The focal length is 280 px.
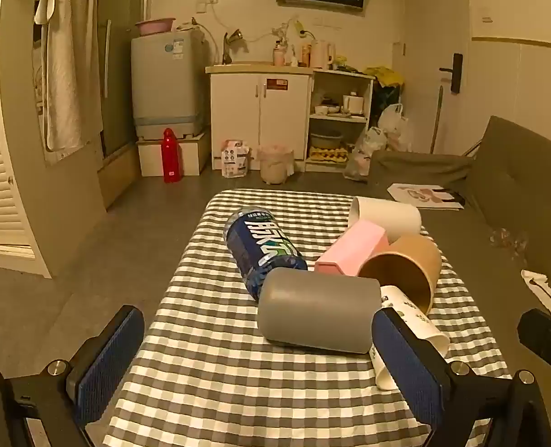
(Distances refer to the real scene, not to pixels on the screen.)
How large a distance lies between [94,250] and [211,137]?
132.8 cm

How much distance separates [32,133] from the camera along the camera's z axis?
0.761 meters

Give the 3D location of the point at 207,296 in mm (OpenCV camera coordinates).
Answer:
(-76, 82, 300)

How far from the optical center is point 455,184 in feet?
3.808

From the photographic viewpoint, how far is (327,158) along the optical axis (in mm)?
2106

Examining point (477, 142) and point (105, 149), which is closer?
point (477, 142)

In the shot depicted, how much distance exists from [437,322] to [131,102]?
2161mm

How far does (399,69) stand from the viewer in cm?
195.3

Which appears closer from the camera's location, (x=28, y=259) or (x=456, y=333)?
(x=456, y=333)

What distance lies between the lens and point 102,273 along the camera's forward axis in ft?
3.344

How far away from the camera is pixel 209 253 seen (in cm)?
37.1

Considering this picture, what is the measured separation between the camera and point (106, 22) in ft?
3.687

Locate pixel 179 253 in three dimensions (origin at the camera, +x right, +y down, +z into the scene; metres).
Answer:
(-0.427, 0.133, 1.195)

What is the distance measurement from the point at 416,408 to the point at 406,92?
2.374 m

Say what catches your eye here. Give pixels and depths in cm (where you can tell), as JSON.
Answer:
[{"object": "white leaf-print paper cup", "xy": [413, 327]}, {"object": "pink box", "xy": [351, 248], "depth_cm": 30.6}, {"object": "blue bottle", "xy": [261, 248], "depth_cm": 27.6}, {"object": "checked table", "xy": [268, 395], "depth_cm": 20.1}, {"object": "grey cup", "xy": [317, 312], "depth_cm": 21.9}, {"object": "brown paper cup", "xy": [404, 266]}]

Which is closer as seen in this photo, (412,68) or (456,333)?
(456,333)

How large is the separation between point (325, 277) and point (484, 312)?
23.90 inches

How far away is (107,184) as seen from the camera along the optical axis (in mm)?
1500
